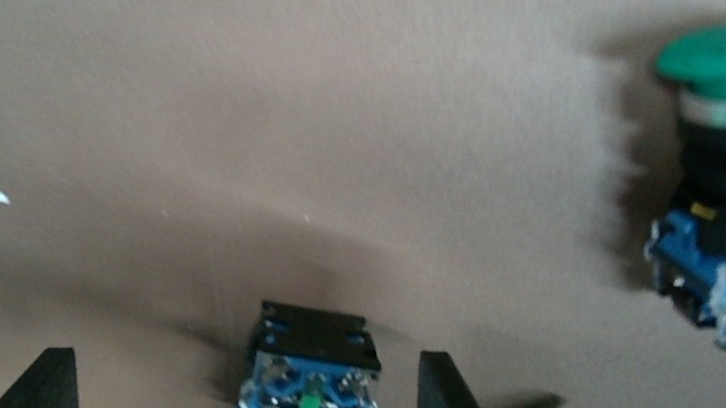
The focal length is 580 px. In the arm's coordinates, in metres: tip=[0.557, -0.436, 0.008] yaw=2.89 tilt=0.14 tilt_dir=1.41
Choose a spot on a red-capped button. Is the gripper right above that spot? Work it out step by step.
Red-capped button: at (308, 392)
Going straight down, the gripper lands at: (248, 386)
Offset right in the image ≈ 0.015 m
Offset up in the image ≈ 0.008 m
Image right, in the arm's axes = (cos(yaw), sin(yaw)) = (cos(2.89), sin(2.89)) = (-0.969, 0.249)
Image up, in the arm's axes = (-sin(yaw), cos(yaw)) = (-0.249, -0.969)
Move = offset right × image right + offset up × image up = 0.015 × (-0.969, 0.249) + 0.008 × (-0.249, -0.969) = (-0.017, -0.004) m
New position = tip + move = (0.557, -0.436) + (-0.017, -0.004) = (0.540, -0.440) m
Length of the move = √((-0.017)² + (-0.004)²) = 0.017 m
Lined up (within 0.02 m)? 0.017 < 0.02, so yes
